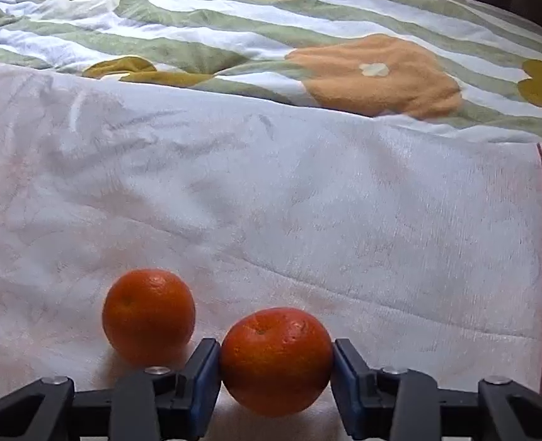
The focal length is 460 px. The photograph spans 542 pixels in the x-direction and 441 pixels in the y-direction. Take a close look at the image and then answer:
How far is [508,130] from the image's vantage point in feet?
1.98

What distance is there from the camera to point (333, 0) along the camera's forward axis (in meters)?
0.91

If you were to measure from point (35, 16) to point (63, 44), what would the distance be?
0.24 m

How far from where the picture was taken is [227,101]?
30.9 cm

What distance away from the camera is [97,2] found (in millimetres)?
919

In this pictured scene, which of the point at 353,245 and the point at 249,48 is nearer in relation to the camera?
the point at 353,245

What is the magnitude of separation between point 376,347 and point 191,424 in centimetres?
10.5

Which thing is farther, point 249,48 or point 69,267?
point 249,48

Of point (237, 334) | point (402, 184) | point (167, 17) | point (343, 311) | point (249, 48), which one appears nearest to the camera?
point (237, 334)

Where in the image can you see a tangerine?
(276, 360)

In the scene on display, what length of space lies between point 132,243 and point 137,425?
150 millimetres

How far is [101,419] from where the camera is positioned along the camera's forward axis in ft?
0.28

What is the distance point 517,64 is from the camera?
0.80 metres

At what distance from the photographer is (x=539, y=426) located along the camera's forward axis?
0.07m

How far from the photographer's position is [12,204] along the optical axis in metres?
0.23

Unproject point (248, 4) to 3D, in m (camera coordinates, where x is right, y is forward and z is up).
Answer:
(-0.045, 0.892, 0.442)

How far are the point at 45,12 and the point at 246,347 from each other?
1.09 m

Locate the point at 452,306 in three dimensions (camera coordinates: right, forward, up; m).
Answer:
(0.079, 0.191, -0.037)
